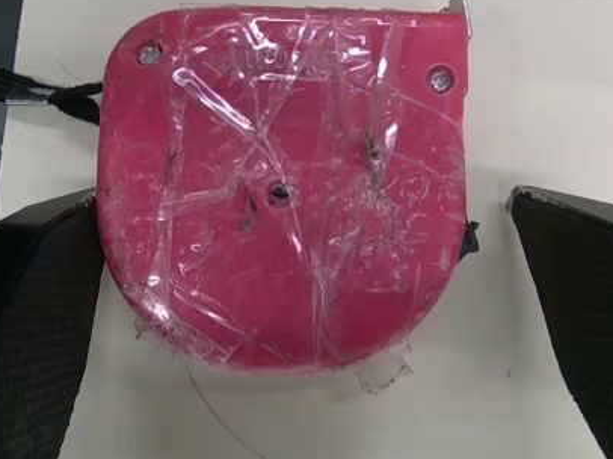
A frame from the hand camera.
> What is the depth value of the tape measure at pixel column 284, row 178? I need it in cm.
about 8.6 cm
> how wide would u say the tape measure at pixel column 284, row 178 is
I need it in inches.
about 2.1 in
